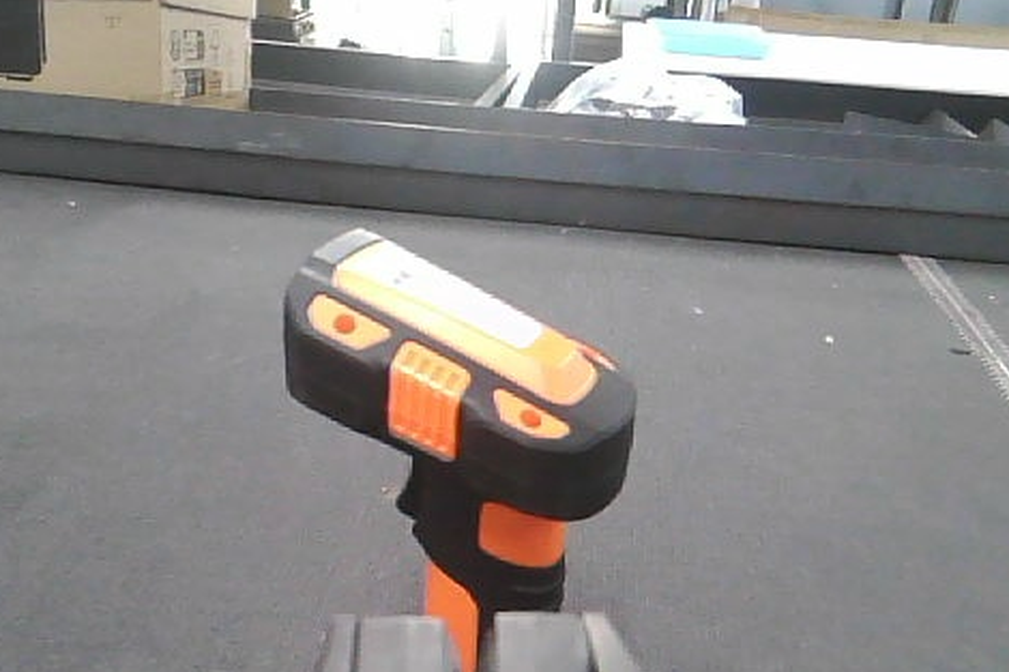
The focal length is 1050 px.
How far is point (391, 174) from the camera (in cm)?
96.2
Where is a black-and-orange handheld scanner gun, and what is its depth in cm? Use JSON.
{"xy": [512, 415], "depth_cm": 28.4}
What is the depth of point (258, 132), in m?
0.966
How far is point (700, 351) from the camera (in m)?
0.728
